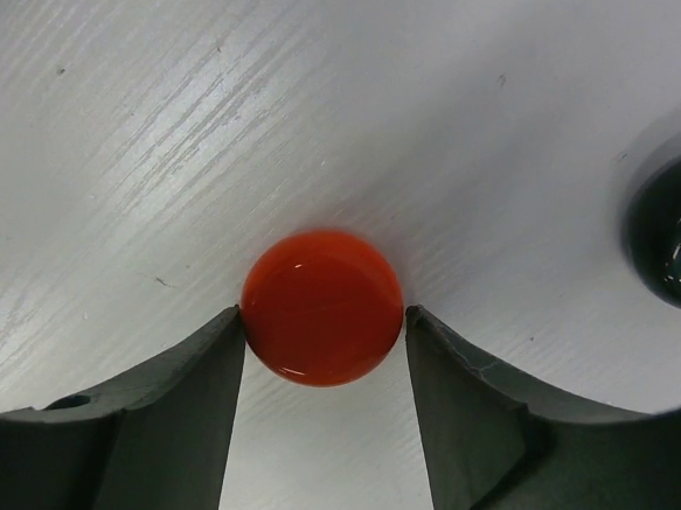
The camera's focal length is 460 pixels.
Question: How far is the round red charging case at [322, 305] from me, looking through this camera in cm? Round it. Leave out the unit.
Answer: 13

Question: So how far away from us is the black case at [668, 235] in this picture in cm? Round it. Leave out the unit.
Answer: 13

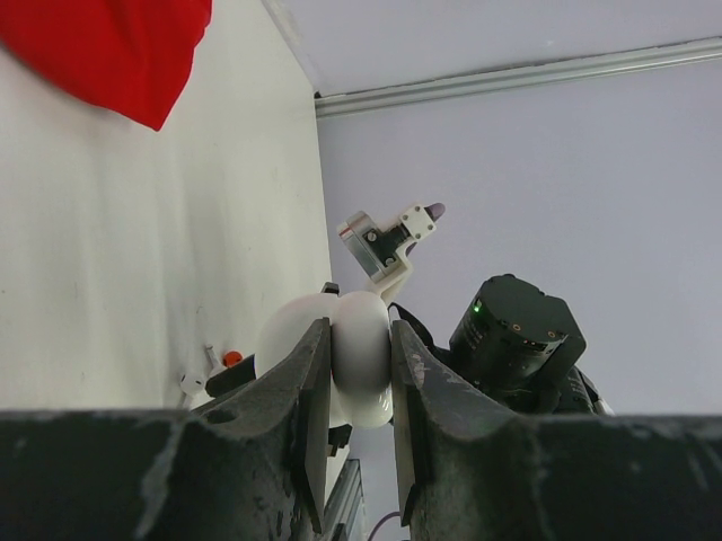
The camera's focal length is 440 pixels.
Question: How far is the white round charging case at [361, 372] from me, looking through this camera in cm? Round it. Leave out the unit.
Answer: 14

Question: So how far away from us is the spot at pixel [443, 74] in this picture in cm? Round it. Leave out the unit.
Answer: 87

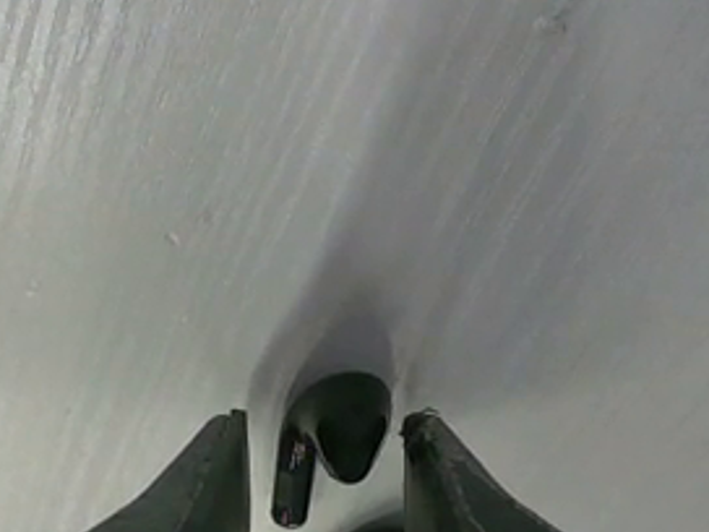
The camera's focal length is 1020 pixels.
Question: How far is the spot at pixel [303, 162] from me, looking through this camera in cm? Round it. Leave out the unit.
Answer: 14

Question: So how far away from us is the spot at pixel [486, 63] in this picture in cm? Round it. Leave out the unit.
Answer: 13

